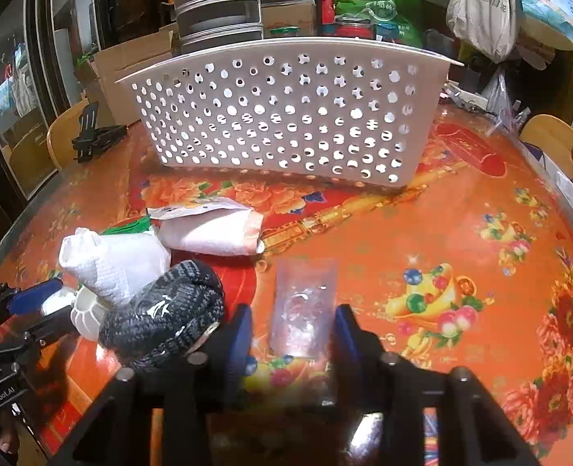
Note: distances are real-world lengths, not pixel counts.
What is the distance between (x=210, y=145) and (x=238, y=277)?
127 mm

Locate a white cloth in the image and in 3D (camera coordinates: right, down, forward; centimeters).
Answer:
[113,263], at (-8.2, 1.3, 9.6)

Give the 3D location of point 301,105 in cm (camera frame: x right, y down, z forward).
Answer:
(1.0, -8.9, 15.7)

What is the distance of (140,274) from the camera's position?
114 millimetres

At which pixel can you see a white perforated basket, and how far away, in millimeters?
(287,113), 165 millimeters

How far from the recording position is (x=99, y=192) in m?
0.26

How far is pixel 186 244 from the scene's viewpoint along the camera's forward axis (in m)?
0.15

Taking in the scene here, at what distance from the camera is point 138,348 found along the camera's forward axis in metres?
0.08

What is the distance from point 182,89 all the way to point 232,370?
0.648 feet

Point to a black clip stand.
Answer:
(93,133)

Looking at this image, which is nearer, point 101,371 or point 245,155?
point 101,371

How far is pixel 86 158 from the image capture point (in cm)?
34.0

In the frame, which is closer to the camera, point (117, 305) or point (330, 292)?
point (117, 305)

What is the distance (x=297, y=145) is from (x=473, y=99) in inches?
23.86

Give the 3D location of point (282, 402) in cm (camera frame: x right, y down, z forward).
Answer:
(-0.3, 8.3, 10.2)

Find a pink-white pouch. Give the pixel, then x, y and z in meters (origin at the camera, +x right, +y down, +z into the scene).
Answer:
(214, 230), at (-0.044, -0.002, 0.148)

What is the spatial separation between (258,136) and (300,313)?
0.14m

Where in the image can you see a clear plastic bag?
(304,303)

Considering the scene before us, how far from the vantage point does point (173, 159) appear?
23.7 cm

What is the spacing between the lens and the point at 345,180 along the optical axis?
217mm

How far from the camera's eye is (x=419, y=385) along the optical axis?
0.192 feet
